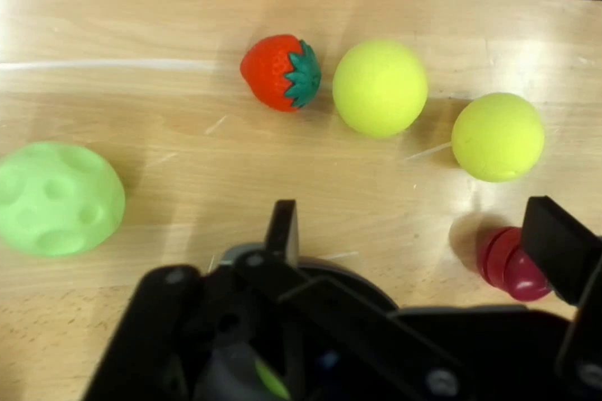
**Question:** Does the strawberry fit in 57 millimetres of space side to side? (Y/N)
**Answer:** Y

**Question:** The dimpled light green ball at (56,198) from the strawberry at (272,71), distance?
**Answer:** 127 millimetres

